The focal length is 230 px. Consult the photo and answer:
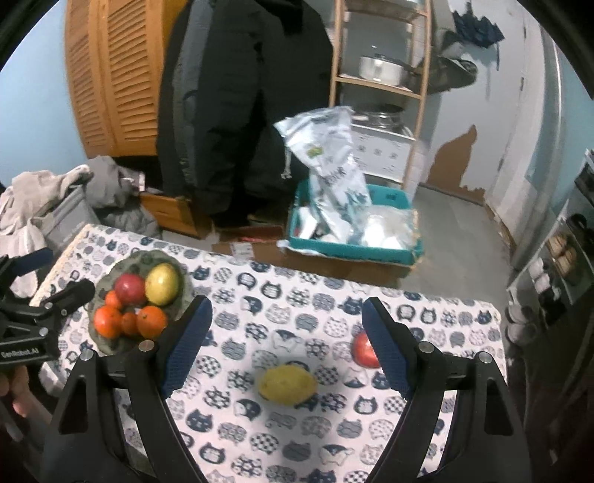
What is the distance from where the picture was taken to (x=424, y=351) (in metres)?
0.068

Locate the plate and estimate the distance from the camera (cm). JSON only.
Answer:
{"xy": [182, 297], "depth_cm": 39.9}

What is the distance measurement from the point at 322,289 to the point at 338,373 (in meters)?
0.156

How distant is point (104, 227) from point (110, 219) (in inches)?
13.54

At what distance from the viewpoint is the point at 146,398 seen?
47 millimetres

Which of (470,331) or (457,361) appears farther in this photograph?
(470,331)

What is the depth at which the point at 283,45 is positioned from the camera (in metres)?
0.449

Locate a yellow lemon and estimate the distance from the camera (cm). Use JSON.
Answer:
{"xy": [288, 383], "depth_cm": 25.6}

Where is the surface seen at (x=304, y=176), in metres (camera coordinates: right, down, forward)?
(0.052, -0.196, 0.682)

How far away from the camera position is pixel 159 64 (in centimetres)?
47.8

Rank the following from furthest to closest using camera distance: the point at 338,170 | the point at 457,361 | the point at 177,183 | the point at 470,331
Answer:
1. the point at 177,183
2. the point at 338,170
3. the point at 470,331
4. the point at 457,361

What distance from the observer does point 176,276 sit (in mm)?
389

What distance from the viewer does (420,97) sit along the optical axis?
52.1 centimetres

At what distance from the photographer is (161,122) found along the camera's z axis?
1.867ft

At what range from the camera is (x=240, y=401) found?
0.276 meters

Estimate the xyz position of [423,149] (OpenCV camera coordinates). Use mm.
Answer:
(649, -435, 892)

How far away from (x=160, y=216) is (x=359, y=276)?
915 mm

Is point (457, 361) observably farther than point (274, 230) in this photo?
No

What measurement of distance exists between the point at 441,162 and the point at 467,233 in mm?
546
